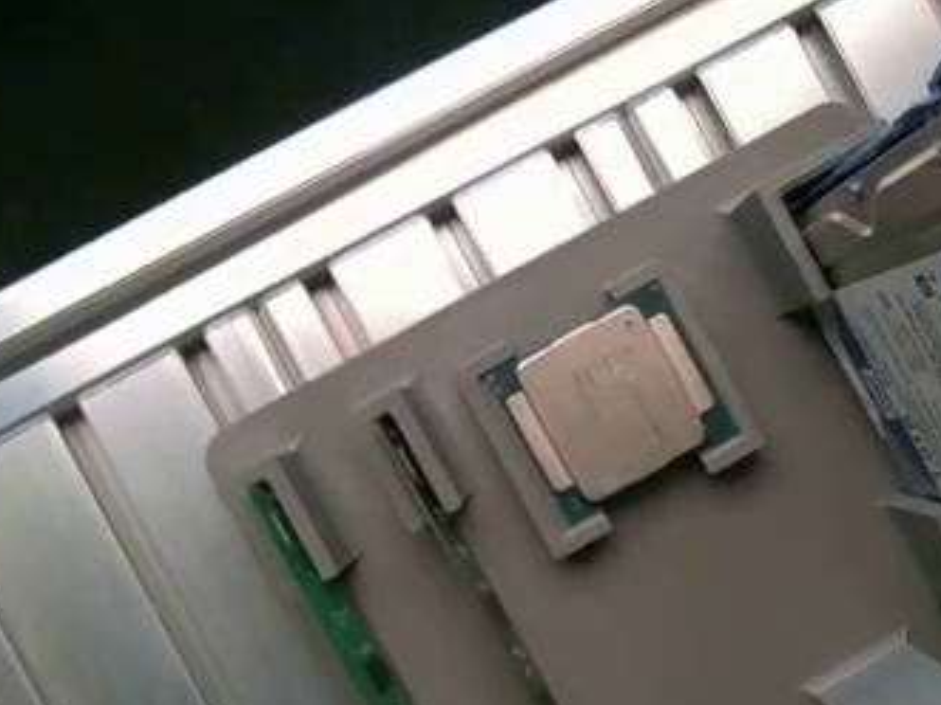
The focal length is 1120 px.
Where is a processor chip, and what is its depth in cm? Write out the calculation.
Position in the image: (609, 402)
Opposite edges: (529, 447), (689, 361)
Size in the image = √((689 - 529)² + (447 - 361)²) = 182 px
True size ≈ 4.8 cm
Depth = focal length · true size / size in the image = 1120 · 4.8 / 182 = 29.5 cm
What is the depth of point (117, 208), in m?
1.131
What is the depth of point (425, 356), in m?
0.310
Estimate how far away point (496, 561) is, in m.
0.308
